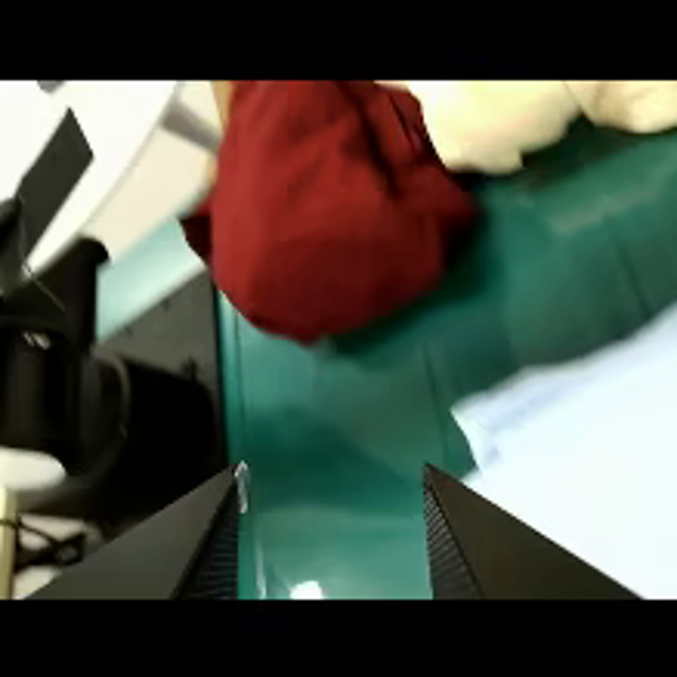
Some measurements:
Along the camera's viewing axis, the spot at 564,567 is 0.112 m out.
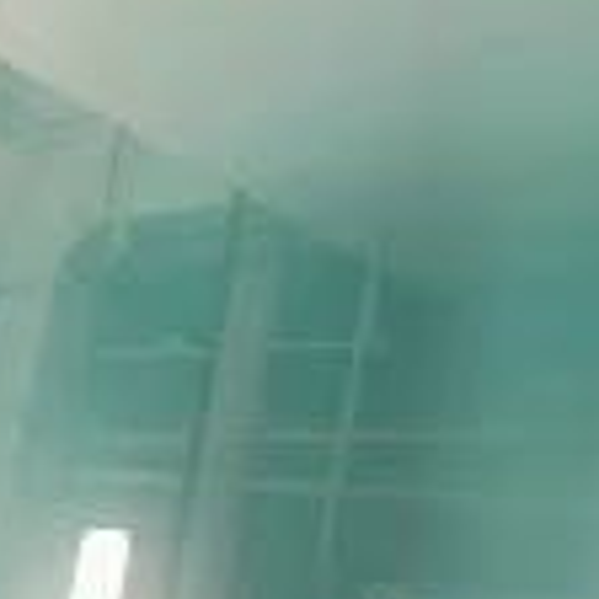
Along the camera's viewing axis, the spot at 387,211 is 0.539 m out.
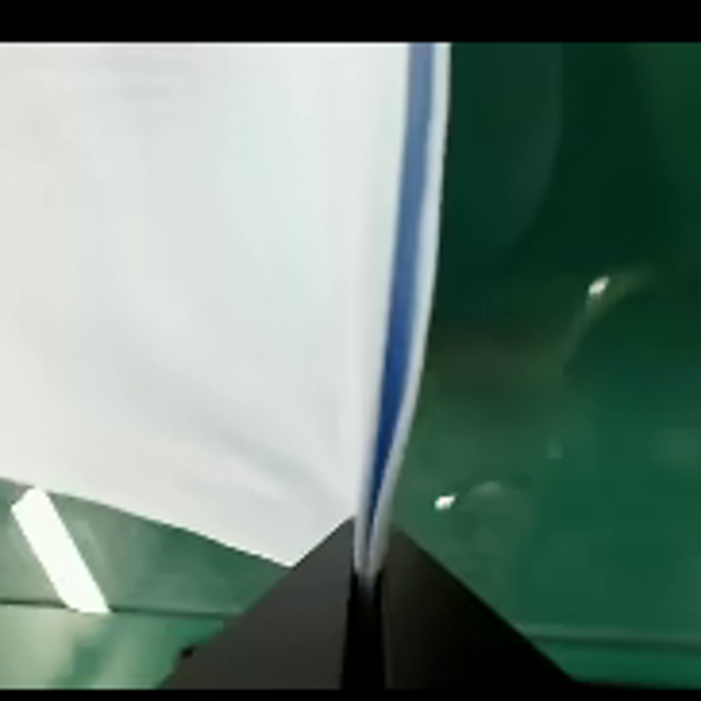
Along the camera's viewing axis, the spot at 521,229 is 0.202 m out.
